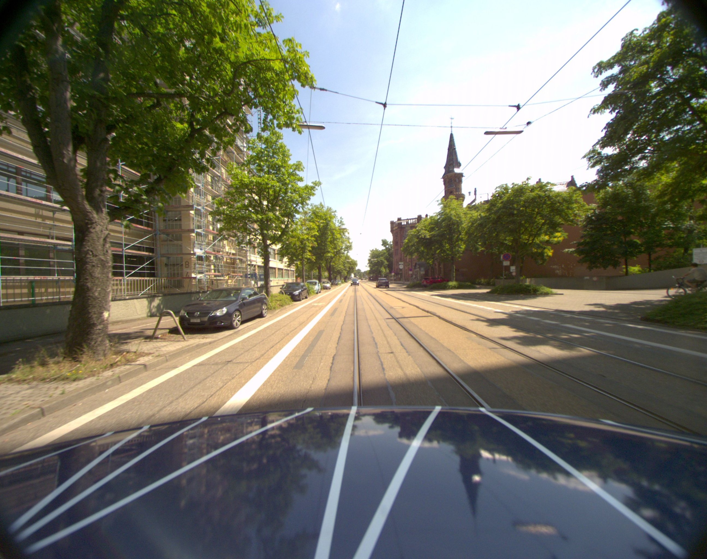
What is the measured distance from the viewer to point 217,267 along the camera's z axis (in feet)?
87.2

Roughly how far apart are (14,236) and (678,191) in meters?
32.3

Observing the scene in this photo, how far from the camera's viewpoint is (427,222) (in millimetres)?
32396

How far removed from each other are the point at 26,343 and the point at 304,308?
33.8 ft

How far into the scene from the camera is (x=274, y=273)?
55.8 m

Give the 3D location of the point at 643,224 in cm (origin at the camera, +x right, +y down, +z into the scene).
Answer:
(2739, -548, 2359)

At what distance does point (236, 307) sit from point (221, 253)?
2210 centimetres

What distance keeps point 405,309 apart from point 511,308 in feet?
16.5

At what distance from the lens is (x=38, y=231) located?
46.3 ft

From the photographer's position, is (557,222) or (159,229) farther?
(159,229)

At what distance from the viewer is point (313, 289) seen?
86.0ft

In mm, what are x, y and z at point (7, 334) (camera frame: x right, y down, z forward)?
(-8890, 1329, 6351)

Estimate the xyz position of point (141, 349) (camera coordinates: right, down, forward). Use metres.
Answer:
(-5.51, 1.73, 6.41)

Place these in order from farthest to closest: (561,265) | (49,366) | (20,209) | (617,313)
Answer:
1. (561,265)
2. (20,209)
3. (617,313)
4. (49,366)

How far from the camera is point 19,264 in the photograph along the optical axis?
54.1 ft

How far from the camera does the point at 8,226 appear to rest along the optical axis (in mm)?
12865

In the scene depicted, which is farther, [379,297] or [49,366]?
[379,297]

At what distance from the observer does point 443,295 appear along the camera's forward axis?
21.1 m

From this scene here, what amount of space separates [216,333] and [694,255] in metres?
33.1

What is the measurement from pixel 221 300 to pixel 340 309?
5.81m

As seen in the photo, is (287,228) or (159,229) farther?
(159,229)

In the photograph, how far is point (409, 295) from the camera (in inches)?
839

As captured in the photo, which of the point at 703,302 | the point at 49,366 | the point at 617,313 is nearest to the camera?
the point at 49,366
